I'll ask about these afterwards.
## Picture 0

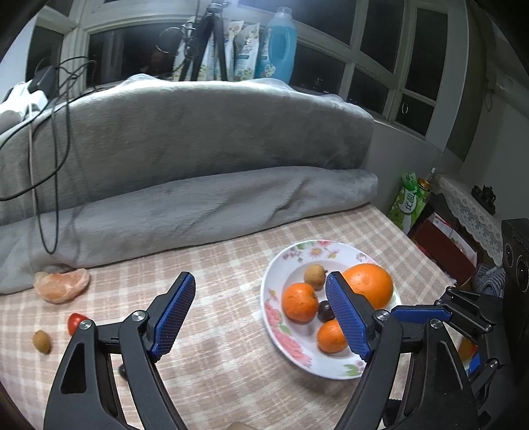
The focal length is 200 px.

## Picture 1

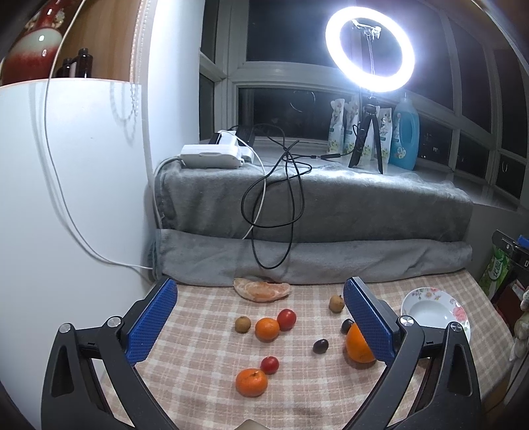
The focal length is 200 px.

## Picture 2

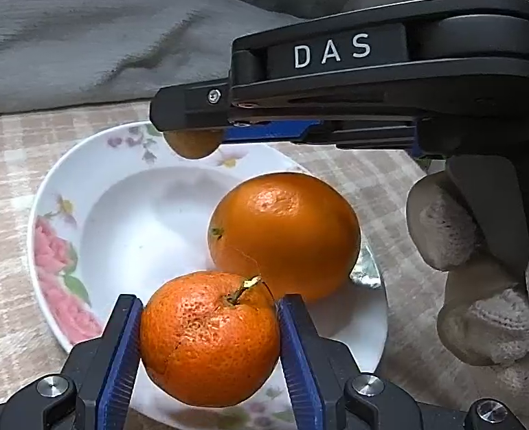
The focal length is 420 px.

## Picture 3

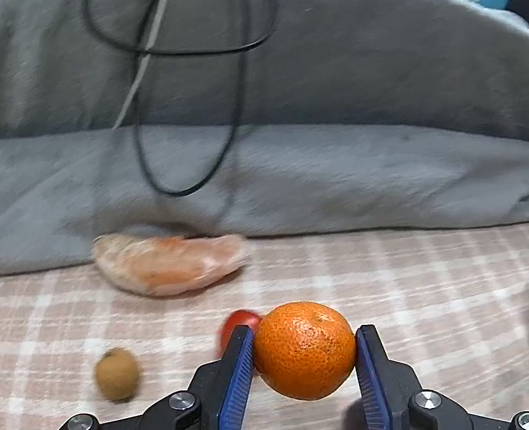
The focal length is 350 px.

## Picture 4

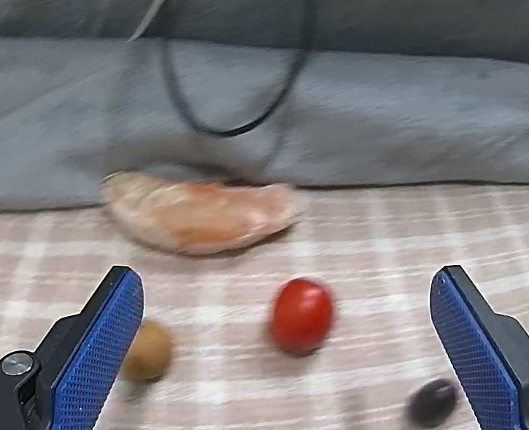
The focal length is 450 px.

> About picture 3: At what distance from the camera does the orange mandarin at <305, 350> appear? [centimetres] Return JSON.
{"estimate_cm": 10.2}
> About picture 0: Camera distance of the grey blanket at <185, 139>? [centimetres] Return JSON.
{"estimate_cm": 22.7}
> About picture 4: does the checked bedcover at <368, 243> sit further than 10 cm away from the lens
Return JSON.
{"estimate": true}
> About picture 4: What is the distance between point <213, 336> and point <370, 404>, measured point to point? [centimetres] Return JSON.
{"estimate_cm": 7.8}
